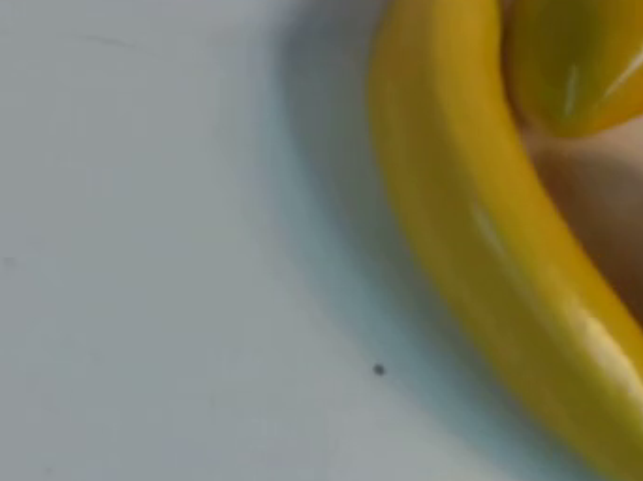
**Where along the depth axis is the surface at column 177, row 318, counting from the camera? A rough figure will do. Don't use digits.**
Twelve inches

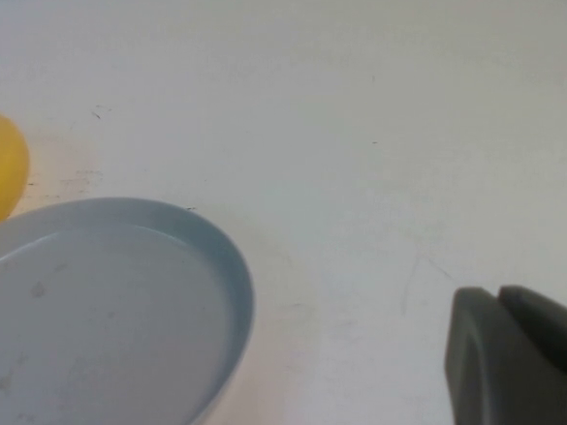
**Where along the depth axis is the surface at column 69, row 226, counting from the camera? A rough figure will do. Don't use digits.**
Thirteen inches

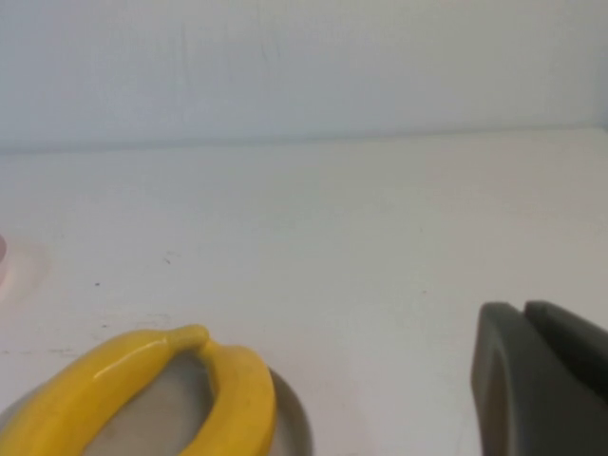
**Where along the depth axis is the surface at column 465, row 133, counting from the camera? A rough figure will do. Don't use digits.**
Twenty-nine inches

